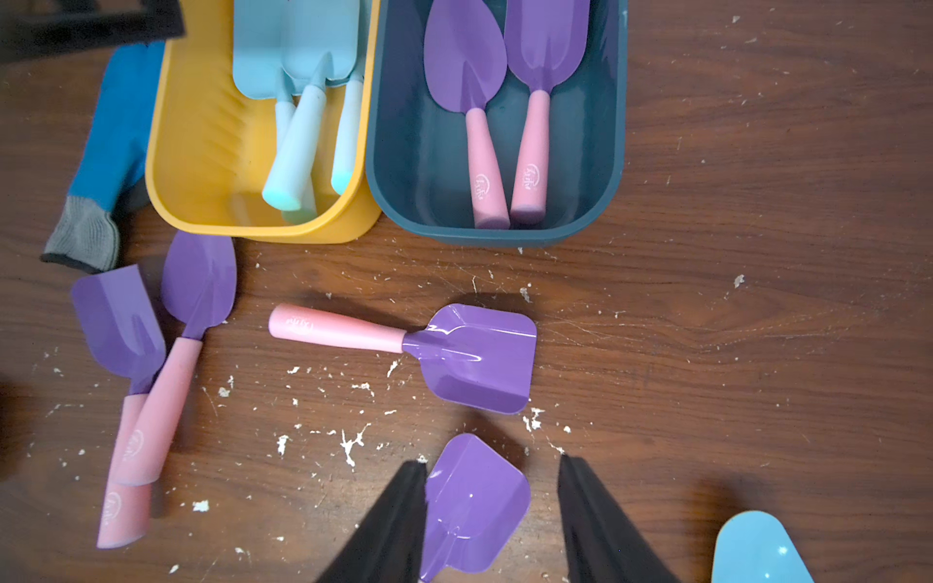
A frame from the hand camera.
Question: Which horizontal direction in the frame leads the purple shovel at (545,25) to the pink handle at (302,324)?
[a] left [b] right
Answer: a

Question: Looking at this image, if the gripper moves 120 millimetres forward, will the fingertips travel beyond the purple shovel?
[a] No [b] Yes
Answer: a

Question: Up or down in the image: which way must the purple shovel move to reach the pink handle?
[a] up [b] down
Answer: b

